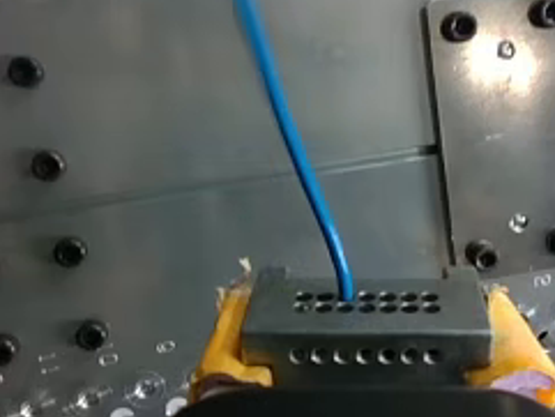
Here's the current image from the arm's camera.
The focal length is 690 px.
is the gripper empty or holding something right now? holding something
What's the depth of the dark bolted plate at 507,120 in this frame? 0.233 m
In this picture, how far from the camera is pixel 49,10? 0.228 m
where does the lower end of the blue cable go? it goes into a hole on top of the grey block with rows of holes.
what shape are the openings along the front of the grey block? small and round
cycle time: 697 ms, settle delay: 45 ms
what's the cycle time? 697 ms
